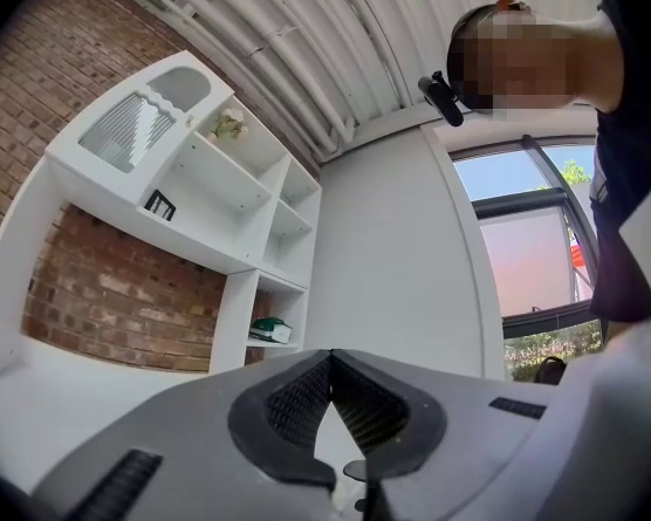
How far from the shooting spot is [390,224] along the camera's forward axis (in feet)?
3.629

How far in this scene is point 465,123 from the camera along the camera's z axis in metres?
1.055

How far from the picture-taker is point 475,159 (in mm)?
1209

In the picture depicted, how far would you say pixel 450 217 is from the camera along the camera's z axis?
35.19 inches

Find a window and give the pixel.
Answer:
[527, 240]

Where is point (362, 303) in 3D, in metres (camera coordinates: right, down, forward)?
(0.215, 0.255, 1.007)

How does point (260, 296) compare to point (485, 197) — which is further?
point (485, 197)

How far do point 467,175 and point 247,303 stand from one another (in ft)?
6.198

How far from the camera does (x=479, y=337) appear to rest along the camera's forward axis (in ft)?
2.012

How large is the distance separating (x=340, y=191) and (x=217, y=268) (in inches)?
47.38

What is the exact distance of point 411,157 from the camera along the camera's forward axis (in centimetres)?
121.4

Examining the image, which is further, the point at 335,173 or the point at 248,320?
the point at 335,173

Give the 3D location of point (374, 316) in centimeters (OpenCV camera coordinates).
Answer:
(26.9, 31.4, 93.8)

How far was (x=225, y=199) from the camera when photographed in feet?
2.488

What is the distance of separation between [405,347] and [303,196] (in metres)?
1.080

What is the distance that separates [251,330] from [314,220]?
0.654m

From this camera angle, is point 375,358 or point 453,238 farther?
point 453,238

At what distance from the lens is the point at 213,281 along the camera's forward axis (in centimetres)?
75.3
